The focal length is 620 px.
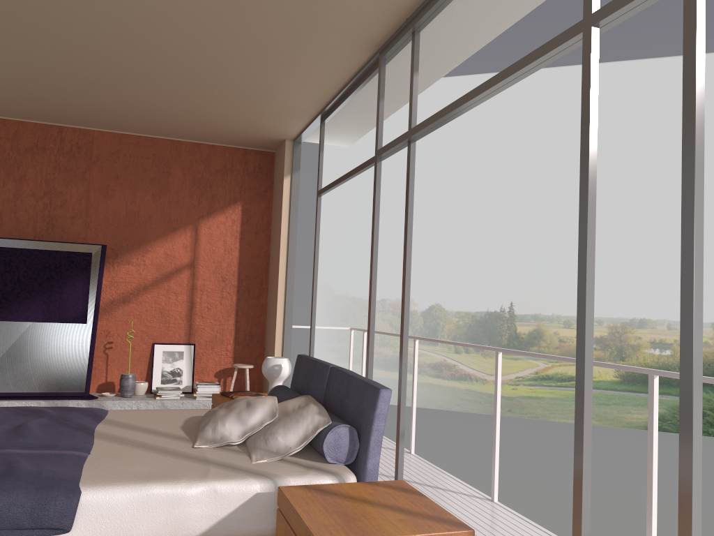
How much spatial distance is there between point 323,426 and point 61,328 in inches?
169

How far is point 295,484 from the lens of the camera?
2670 mm

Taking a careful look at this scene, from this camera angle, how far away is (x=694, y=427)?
1789 millimetres

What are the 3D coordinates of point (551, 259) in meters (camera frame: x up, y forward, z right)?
(0.29, 22.08, 6.93)

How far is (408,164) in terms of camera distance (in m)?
3.91

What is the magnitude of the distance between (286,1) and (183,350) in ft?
14.4

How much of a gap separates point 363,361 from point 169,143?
10.9ft

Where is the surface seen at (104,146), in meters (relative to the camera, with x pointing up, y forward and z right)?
(1.34, 6.85, -2.79)

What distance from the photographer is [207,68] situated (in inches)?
194

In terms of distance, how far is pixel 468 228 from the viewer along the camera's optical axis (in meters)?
23.2

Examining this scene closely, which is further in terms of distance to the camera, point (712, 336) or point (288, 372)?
point (712, 336)

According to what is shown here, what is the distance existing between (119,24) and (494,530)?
158 inches

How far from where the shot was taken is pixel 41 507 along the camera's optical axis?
231cm

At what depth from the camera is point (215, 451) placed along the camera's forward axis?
10.1 ft

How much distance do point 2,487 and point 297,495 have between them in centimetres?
110

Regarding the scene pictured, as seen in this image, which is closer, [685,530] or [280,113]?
[685,530]

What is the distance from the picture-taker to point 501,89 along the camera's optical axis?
2939 mm

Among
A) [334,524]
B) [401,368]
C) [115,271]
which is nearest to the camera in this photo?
[334,524]

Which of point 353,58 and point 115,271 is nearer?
point 353,58

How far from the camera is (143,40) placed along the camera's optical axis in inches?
175

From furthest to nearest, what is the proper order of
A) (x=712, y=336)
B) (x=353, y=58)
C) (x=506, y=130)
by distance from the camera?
(x=506, y=130) → (x=712, y=336) → (x=353, y=58)

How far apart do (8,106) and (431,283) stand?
18621mm

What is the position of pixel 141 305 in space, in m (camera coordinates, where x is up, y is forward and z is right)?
(-0.42, 6.90, -2.41)
